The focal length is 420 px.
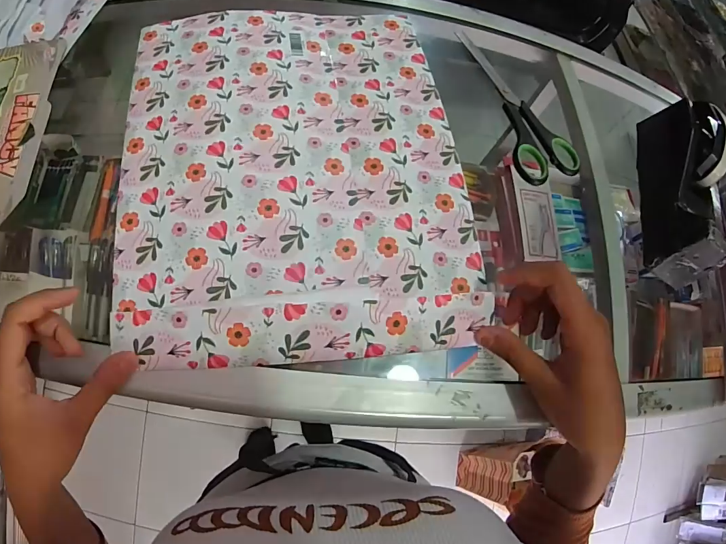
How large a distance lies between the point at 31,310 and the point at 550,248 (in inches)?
20.71

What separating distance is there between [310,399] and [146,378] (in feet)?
0.320

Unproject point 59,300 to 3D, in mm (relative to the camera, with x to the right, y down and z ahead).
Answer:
(-156, 15, 176)

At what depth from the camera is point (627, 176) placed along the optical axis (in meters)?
0.338

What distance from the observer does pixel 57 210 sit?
42.8 cm

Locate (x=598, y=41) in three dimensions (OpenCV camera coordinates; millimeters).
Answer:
(896, -799, 1157)

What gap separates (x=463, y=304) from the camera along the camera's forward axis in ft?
0.843

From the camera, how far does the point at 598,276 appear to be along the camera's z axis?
1.037 feet

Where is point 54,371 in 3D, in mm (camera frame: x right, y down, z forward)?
(-186, 63, 200)

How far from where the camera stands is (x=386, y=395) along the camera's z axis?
241 mm

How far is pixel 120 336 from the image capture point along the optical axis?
8.43 inches

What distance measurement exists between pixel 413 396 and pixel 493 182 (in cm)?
39.0

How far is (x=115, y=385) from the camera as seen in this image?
0.674 ft

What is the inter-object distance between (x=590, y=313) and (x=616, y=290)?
0.123 m

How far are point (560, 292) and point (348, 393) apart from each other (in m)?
0.137

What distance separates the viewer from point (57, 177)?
1.440 feet

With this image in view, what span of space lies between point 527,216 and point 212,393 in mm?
424

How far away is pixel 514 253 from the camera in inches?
19.62
